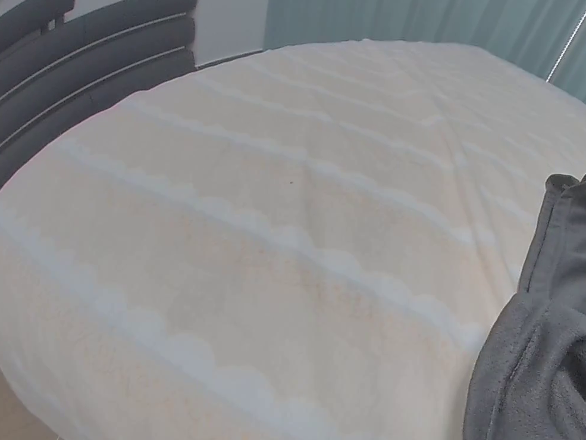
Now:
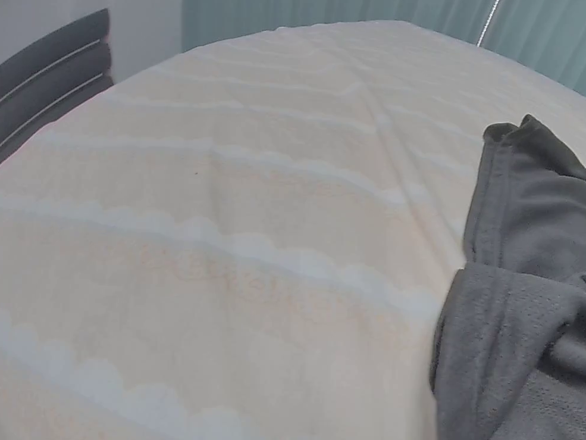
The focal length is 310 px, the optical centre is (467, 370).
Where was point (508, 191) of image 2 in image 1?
[564, 243]
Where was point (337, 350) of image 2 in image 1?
[405, 367]
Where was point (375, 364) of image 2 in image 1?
[435, 384]
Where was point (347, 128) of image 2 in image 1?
[427, 162]
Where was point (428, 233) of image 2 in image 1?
[490, 276]
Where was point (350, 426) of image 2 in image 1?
[409, 432]
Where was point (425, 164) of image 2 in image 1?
[492, 207]
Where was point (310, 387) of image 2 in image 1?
[381, 395]
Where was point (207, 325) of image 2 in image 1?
[299, 326]
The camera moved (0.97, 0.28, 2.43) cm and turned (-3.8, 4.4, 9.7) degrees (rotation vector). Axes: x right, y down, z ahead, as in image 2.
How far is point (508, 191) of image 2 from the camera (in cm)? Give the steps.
Same point in image 1: (564, 243)
Lens distortion: too large to triangulate
Depth by eye ≈ 20.2 cm
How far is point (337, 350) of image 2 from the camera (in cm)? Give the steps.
Same point in image 1: (405, 367)
Lens distortion: too large to triangulate
Depth by eye ≈ 10.8 cm
